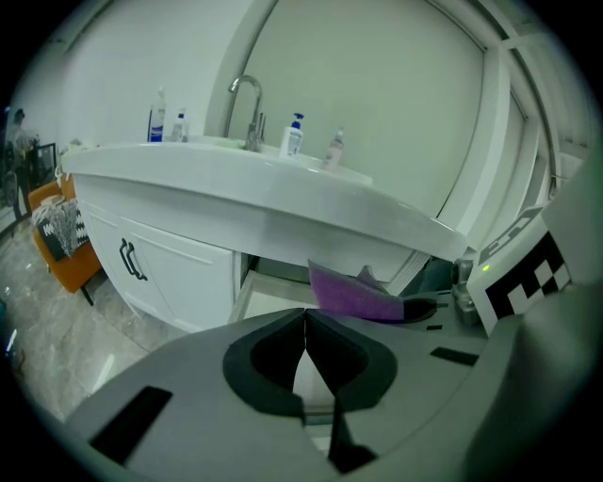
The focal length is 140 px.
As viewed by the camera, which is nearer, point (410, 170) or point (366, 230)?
point (366, 230)

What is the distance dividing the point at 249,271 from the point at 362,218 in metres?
0.232

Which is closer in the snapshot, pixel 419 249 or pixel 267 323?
pixel 267 323

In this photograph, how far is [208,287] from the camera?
25.4cm

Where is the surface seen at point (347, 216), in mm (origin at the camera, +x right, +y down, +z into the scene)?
(43, -22, 135)

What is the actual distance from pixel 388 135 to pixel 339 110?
0.296 metres

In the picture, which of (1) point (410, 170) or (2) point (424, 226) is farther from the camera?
(1) point (410, 170)

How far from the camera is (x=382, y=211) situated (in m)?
0.132

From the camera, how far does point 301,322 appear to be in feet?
0.309

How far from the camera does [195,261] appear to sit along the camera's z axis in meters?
0.217

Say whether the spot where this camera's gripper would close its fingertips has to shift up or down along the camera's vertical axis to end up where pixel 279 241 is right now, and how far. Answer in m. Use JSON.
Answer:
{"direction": "up", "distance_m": 0.050}

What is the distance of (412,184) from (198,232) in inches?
42.09

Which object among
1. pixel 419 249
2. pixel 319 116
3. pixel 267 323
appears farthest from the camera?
pixel 319 116

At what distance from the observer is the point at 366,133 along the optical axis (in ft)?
1.989

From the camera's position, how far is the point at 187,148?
0.323 ft

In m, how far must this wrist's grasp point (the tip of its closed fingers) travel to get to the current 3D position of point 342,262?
0.116

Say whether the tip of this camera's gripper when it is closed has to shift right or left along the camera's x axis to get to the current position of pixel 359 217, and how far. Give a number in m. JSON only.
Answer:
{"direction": "right", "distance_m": 0.048}

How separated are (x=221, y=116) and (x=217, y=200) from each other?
704mm

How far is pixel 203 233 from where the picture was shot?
0.615 ft

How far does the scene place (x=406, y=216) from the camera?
0.134m

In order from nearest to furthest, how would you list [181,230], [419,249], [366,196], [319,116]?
[366,196] → [419,249] → [181,230] → [319,116]

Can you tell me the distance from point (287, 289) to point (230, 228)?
0.169 meters

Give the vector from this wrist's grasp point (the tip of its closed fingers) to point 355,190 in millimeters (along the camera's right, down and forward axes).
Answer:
(40, -98, 13)

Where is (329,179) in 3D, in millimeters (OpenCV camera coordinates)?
(23, -53, 118)

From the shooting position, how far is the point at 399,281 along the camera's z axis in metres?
0.238

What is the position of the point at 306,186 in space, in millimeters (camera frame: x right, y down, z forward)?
(3, -46, 121)
